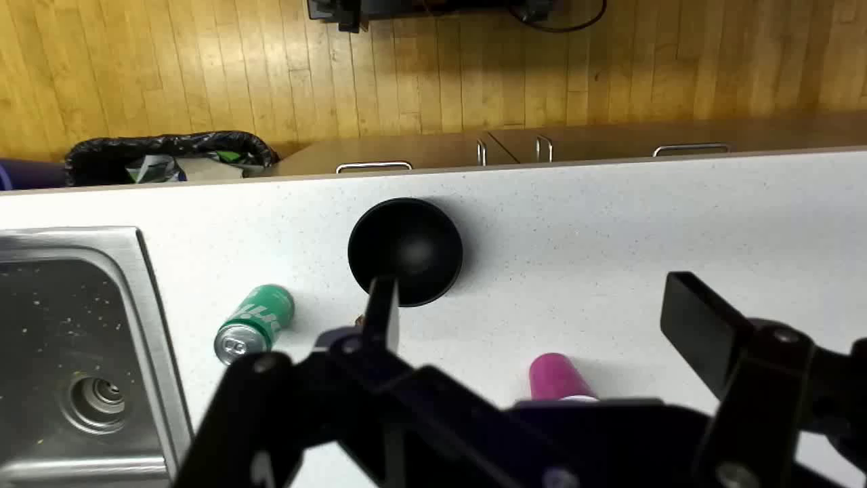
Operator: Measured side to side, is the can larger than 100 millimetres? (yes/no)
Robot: no
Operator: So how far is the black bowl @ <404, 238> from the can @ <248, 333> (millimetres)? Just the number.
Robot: 196
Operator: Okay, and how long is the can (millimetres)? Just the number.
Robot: 106
